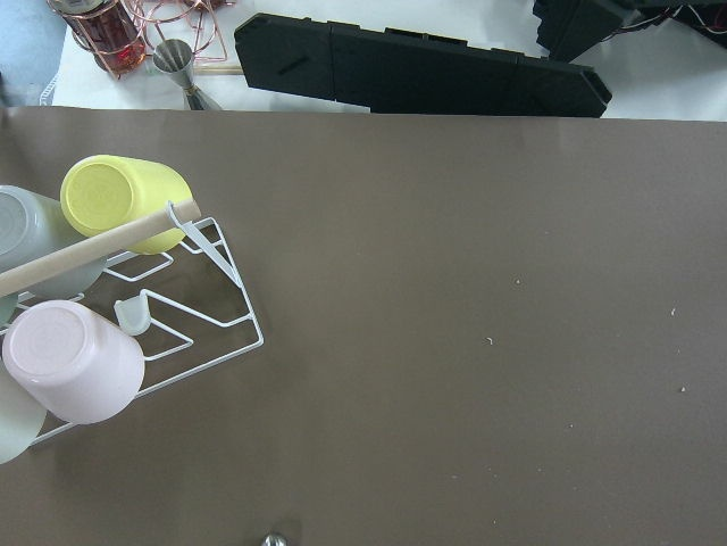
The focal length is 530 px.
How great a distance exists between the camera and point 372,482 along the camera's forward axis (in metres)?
0.456

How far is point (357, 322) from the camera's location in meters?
0.492

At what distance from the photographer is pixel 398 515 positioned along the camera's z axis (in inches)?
17.70

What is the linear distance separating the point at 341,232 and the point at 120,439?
272 mm

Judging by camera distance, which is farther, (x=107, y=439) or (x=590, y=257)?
(x=590, y=257)

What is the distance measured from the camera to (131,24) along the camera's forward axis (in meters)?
0.617

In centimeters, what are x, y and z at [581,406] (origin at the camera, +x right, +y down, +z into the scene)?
(19.4, 11.7, 47.3)

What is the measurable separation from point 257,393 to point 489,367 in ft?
0.692

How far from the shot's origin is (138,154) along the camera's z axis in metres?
0.535

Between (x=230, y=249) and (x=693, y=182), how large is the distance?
1.528ft

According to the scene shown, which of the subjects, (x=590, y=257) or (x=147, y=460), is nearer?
(x=147, y=460)

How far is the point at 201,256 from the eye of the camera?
0.506m

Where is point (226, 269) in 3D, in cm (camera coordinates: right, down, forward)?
(-11.7, -0.6, 44.9)

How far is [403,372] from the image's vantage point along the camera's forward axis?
481 millimetres

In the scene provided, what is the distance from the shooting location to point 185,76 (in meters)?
0.576

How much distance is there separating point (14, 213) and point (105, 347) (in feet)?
0.350

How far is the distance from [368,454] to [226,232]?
0.247 m

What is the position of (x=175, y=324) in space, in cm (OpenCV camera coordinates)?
(-17.5, 4.5, 49.1)

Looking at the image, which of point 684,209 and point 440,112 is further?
point 440,112

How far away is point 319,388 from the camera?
476 millimetres

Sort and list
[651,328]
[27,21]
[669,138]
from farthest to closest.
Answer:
1. [27,21]
2. [669,138]
3. [651,328]

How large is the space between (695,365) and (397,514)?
30.3cm

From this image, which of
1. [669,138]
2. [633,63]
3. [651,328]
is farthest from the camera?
[633,63]
